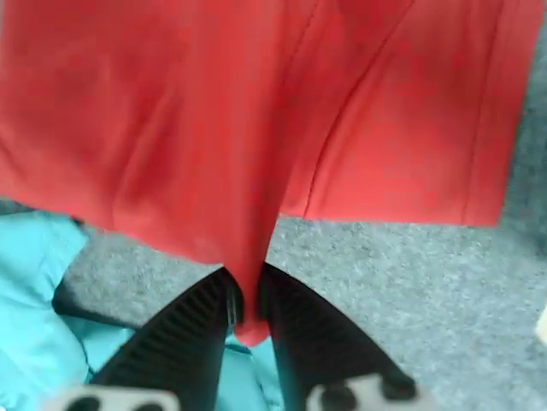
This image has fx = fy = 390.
d(pixel (510, 235), pixel (405, 253)) (m): 0.055
camera proximity pixel (269, 269) vs pixel (459, 56): pixel (269, 269)
pixel (269, 269) to pixel (17, 296) straight line (m): 0.148
Euclidean pixel (459, 56)–pixel (49, 168) (m): 0.187
pixel (17, 296) depth value (m): 0.197
depth to pixel (405, 253) (m): 0.217
nearer item, pixel (510, 235) vs pixel (49, 168): pixel (49, 168)
pixel (528, 63) z distance from camera (m): 0.164
